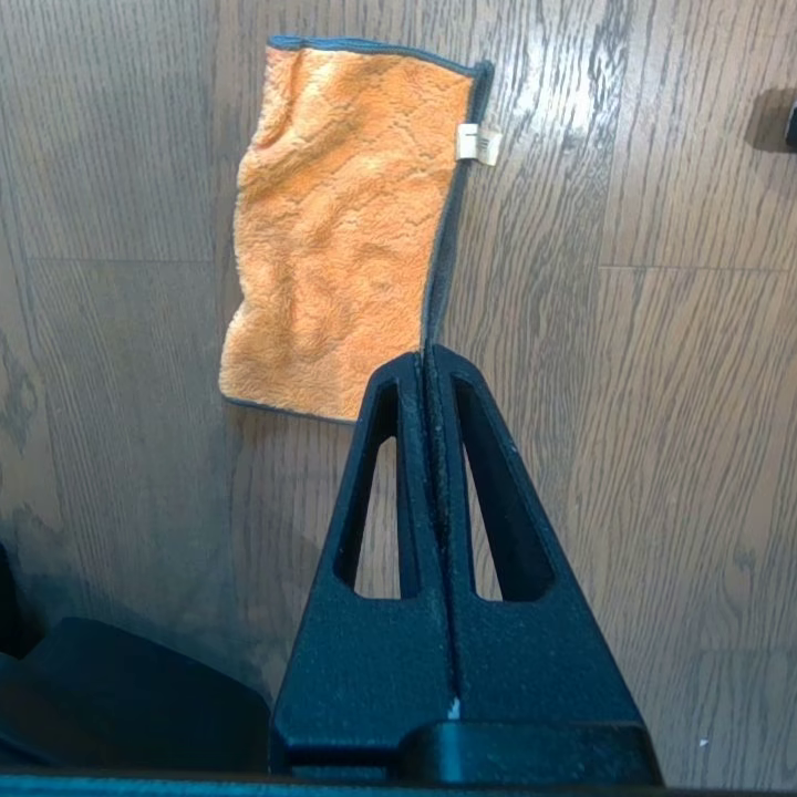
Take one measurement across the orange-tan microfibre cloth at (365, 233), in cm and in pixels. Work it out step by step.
True size ≈ 14.1 cm
Edge pixels: (237, 207), (454, 251)
Apparent size = √((454 − 237)² + (251 − 207)²) = 221 px
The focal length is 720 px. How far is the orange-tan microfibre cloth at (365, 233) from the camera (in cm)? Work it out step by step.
Depth = focal length × true size ÷ apparent size = 720 × 14.1 ÷ 221 = 45.9 cm
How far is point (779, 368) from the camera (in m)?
0.48
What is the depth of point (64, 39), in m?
0.42
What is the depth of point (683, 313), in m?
0.47
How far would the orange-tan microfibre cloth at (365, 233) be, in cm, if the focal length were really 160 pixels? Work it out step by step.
Depth = focal length × true size ÷ apparent size = 160 × 14.1 ÷ 221 = 10.2 cm
